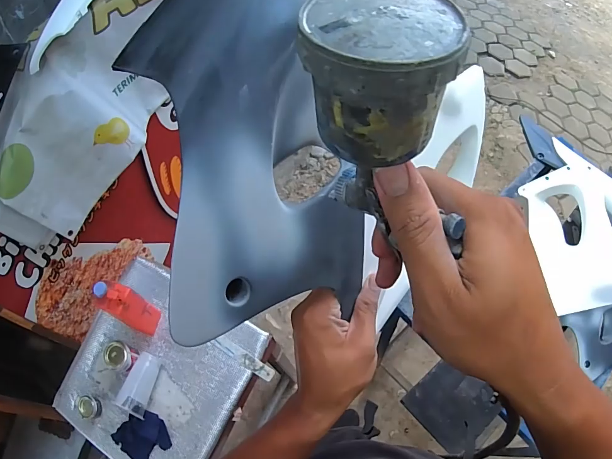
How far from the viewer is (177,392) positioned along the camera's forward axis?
851 millimetres

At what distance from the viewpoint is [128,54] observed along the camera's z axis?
25.6 cm

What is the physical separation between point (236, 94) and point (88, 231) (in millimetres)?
992

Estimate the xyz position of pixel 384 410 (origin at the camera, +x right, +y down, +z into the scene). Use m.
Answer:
(0.309, 0.738, 1.439)

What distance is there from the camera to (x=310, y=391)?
359 millimetres

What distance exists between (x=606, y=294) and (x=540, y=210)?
29.1 centimetres

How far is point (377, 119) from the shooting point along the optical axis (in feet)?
0.46

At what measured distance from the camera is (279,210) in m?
0.29

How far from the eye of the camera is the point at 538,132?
3.514 feet

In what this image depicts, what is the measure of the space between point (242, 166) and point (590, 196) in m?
1.00

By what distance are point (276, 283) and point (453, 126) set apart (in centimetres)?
33.3

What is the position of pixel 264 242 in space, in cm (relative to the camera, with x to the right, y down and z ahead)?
(-3.1, 0.9, 28.8)

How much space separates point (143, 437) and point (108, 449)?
0.409 feet

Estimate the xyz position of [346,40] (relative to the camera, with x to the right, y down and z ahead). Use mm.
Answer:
(11, -63, 116)

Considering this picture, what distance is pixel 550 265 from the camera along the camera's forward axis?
0.84 m

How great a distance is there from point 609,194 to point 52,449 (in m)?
2.29

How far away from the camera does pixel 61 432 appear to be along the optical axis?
1244mm

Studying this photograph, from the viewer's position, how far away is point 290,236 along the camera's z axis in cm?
30.4
